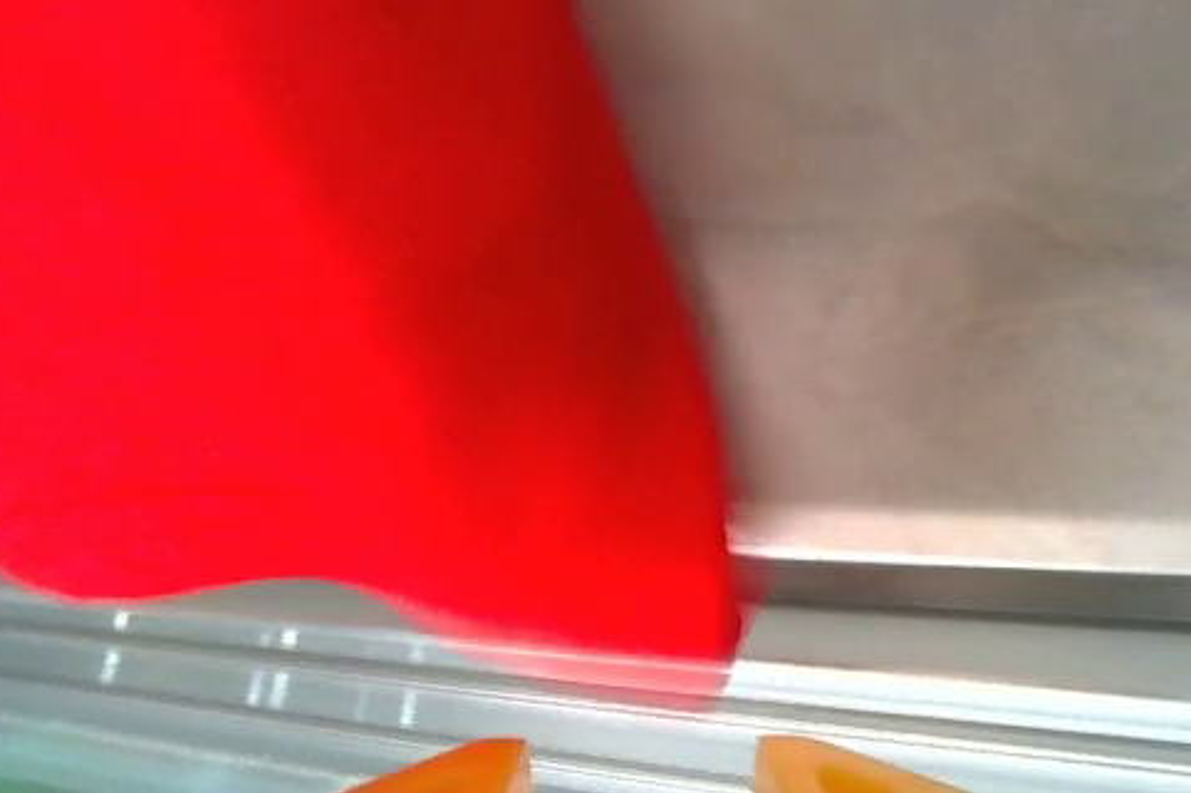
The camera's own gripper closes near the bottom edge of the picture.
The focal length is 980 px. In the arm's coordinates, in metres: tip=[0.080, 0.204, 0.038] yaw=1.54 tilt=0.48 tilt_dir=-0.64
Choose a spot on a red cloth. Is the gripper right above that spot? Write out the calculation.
Red cloth: at (258, 268)
Where the gripper would land: (693, 601)
Gap right in the image ≈ -0.041 m
Gap up in the image ≈ 0.039 m
Image right, in the arm's axes = (cos(yaw), sin(yaw)) = (cos(1.54), sin(1.54)) = (0.031, 1.000)
Image up, in the arm's axes = (-sin(yaw), cos(yaw)) = (-1.000, 0.031)
Move = gap right × image right + gap up × image up = -0.041 × (0.031, 1.000) + 0.039 × (-1.000, 0.031) = (-0.040, -0.040) m
Goal = tip + move = (0.080, 0.204) + (-0.040, -0.040) = (0.040, 0.164) m
Length of the move = √((-0.040)² + (-0.040)²) = 0.057 m
Lined up (within 0.02 m)? 0.057 ≥ 0.02, so no
